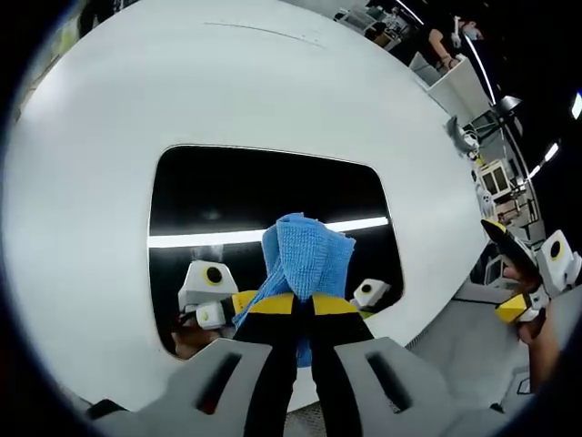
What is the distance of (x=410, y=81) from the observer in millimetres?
652

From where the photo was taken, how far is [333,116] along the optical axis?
9.26 inches

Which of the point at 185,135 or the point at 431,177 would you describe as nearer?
the point at 185,135

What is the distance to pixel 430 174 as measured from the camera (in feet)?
1.052

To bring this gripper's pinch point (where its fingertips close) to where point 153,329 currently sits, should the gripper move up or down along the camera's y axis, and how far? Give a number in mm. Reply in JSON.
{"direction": "down", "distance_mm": 28}

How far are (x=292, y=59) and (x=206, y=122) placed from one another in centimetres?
22.3

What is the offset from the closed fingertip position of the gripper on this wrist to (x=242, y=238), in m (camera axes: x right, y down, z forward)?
(-0.038, -0.034, 0.009)

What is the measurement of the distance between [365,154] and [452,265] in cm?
26.6

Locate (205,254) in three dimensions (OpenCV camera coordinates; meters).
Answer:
(-0.063, 0.027, 0.118)

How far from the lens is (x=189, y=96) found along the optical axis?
0.517ft

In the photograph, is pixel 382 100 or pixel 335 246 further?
pixel 382 100

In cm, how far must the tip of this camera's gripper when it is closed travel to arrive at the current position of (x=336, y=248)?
4.5

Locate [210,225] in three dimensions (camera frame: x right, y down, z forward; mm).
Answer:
(-62, 7, 126)

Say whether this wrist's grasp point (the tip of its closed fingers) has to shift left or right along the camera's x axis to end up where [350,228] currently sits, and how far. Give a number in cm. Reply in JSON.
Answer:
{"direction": "right", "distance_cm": 5.2}

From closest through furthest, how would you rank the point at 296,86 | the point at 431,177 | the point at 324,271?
the point at 324,271
the point at 296,86
the point at 431,177

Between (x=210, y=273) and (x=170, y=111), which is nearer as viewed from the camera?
(x=210, y=273)

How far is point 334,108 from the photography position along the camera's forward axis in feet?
0.799

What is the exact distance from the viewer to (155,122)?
0.132m

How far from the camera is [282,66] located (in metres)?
0.236

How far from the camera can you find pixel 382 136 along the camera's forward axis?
0.274 meters

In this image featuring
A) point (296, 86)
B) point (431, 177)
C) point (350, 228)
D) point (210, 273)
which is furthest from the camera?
point (431, 177)

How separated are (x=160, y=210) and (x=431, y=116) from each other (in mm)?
843

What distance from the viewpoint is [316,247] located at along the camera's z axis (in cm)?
12.4

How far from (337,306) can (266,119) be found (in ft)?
0.606

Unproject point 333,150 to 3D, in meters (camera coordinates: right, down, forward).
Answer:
(0.040, -0.074, 0.211)

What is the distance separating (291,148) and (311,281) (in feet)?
0.424
